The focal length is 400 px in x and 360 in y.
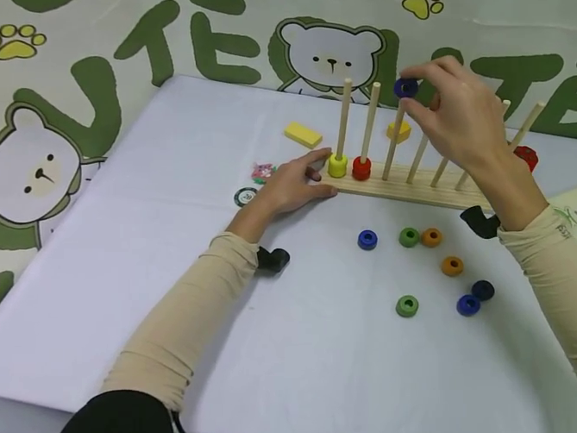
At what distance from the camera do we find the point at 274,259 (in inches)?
21.11

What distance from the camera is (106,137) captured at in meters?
0.699

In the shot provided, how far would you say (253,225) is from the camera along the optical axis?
50.7 centimetres

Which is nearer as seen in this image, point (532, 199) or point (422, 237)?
point (532, 199)

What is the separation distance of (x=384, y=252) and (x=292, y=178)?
0.176 m

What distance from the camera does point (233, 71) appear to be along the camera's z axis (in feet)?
2.437

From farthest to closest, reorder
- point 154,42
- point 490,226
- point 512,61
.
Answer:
point 154,42 → point 512,61 → point 490,226

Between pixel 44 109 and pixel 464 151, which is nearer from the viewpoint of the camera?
pixel 464 151

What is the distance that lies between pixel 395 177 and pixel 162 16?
1.515 ft

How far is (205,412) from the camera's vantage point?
1.573ft

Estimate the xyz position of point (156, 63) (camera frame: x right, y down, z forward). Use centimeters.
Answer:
(-22.4, -29.4, 71.1)

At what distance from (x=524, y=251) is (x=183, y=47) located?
661mm

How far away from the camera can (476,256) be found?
55.3 cm

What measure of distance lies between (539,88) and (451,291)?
38.7cm

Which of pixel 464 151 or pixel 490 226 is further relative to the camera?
pixel 490 226

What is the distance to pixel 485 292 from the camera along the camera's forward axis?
0.504 meters

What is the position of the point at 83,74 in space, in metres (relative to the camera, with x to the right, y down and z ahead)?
(-0.292, -0.230, 0.613)

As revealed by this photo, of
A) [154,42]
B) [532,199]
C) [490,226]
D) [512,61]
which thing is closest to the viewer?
[532,199]

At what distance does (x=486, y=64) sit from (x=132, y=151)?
58.5 centimetres

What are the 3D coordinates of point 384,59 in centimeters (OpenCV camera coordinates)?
(15.8, -28.8, 62.5)

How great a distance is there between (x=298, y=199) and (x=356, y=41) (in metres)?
0.306

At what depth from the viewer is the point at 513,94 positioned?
1.930ft

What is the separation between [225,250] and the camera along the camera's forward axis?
0.468m
